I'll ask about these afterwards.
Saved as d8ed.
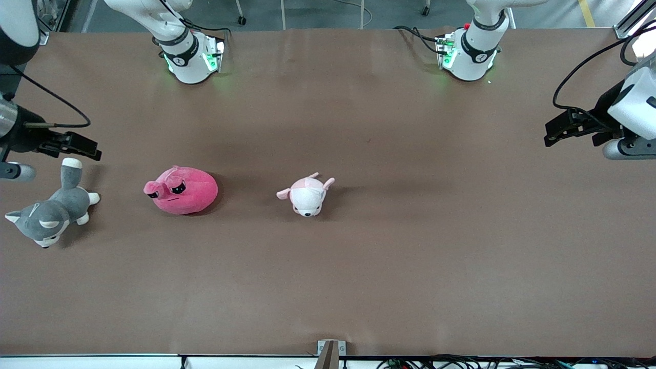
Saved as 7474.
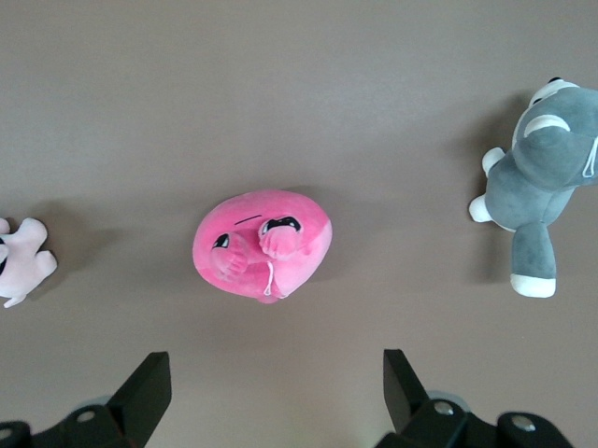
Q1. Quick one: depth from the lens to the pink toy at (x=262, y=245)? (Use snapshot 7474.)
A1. It's roughly 38.4 cm from the lens.

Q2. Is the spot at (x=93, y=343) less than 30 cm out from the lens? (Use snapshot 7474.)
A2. No.

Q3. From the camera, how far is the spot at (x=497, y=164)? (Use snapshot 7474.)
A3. It's 49.8 cm away.

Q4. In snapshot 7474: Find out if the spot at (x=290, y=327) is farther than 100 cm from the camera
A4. No.

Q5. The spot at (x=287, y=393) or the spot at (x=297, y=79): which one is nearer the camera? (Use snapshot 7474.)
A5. The spot at (x=297, y=79) is nearer.

